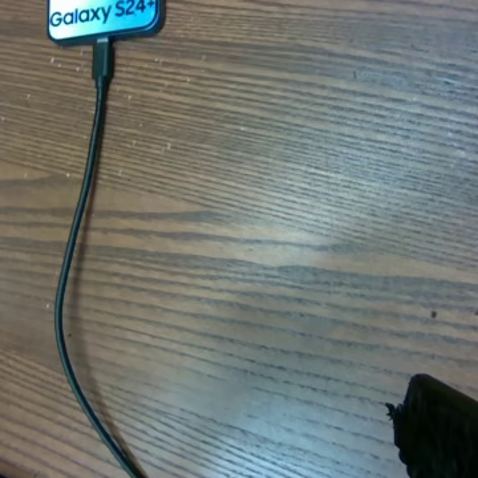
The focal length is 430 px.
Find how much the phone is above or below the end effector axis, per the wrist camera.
Up by 8.2 cm
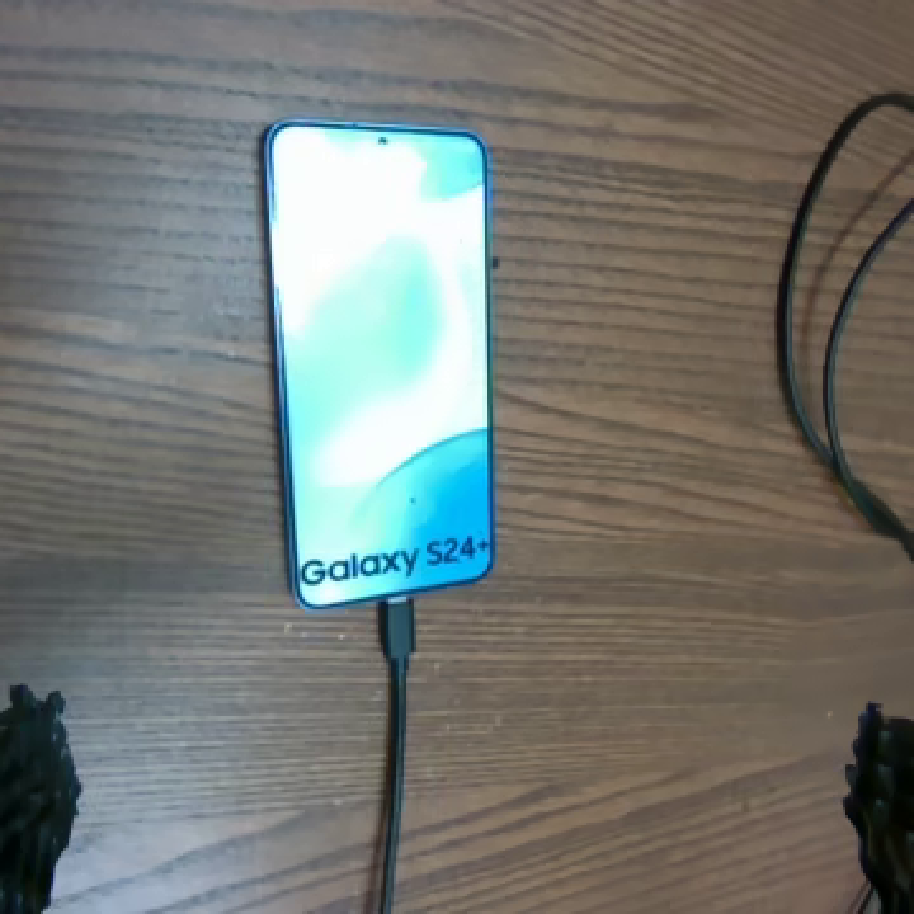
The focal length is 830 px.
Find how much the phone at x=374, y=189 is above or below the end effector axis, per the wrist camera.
Up by 3.3 cm
